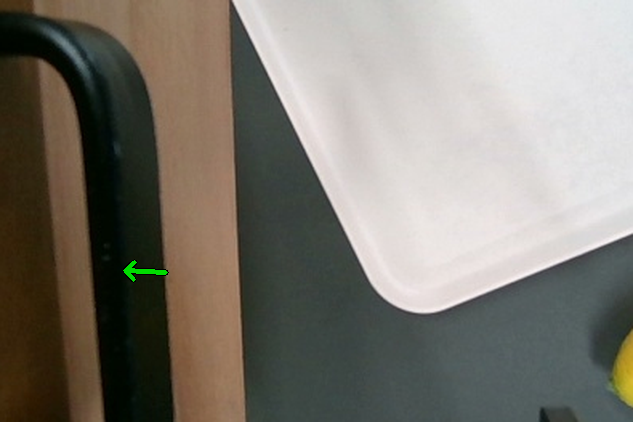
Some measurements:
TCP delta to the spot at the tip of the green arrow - 35 millimeters left, 48 millimeters up, 44 millimeters back
